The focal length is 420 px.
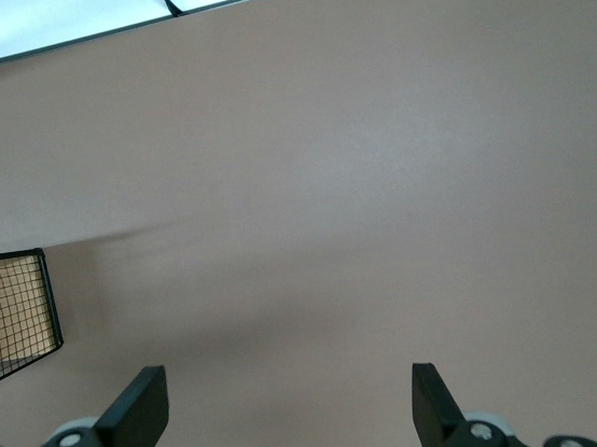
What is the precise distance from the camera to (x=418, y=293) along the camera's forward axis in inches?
24.21

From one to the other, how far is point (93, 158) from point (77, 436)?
611 mm

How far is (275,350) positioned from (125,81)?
1.521ft

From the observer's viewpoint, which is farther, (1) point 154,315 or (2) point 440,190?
(1) point 154,315

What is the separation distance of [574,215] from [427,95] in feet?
0.92

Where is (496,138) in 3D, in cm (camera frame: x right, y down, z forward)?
(28.7, -12.3, 58.8)

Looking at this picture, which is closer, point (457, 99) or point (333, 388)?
point (457, 99)

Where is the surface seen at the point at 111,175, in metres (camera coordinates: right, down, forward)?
(-0.282, -0.074, 0.641)

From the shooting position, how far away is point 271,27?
604 mm

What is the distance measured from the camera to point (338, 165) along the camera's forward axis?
0.61 metres

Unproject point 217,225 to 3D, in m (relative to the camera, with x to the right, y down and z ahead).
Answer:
(-0.122, 0.003, 0.633)

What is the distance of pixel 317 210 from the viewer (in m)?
0.62

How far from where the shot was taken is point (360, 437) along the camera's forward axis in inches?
25.17

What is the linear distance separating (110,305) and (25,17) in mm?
443

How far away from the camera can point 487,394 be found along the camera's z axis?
0.62m

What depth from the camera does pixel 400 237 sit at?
2.005 feet

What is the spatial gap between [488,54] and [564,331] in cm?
42.3

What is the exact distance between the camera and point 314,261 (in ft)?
2.05

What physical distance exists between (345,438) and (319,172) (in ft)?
1.35

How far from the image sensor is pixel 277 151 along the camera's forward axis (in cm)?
61.7

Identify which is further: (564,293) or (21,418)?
(21,418)
